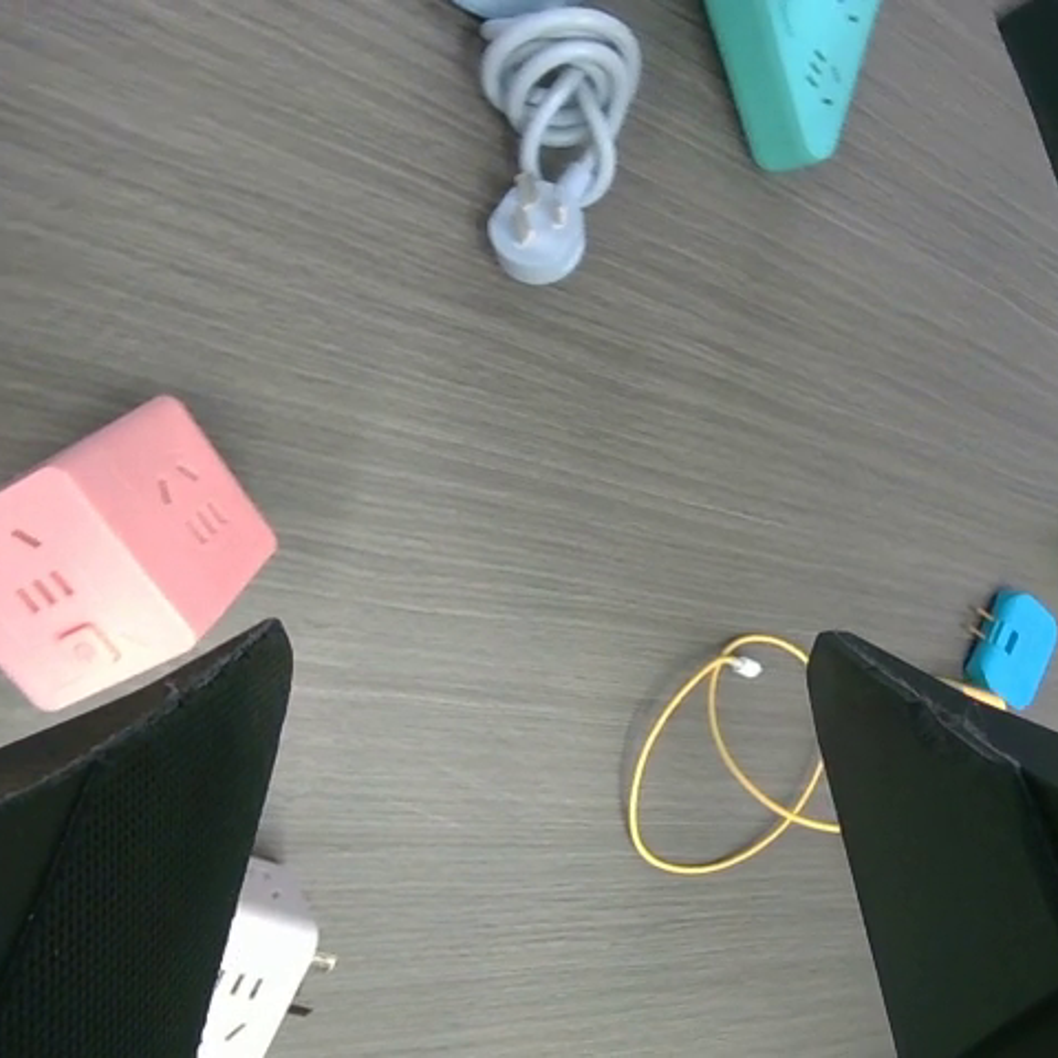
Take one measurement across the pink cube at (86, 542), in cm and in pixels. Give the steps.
True size ≈ 5.9 cm
Opposite edges: (40, 465), (158, 664)
Size in the image = √((158 − 40)² + (664 − 465)²) = 231 px
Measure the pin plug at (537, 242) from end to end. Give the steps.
True size ≈ 4.1 cm
Opposite edges: (532, 174), (541, 284)
Size in the image = √((541 − 532)² + (284 − 174)²) = 110 px
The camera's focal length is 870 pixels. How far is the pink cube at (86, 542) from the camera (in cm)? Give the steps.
Depth = focal length × true size / size in the image = 870 × 5.9 / 231 = 22.2 cm
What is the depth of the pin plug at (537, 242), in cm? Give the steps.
Depth = focal length × true size / size in the image = 870 × 4.1 / 110 = 32.4 cm
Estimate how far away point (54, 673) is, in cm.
23.3
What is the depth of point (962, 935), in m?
0.094
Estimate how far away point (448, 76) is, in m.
0.331
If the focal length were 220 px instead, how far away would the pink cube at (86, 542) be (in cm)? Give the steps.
Depth = focal length × true size / size in the image = 220 × 5.9 / 231 = 5.6 cm
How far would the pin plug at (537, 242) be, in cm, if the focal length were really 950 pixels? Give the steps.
Depth = focal length × true size / size in the image = 950 × 4.1 / 110 = 35.4 cm
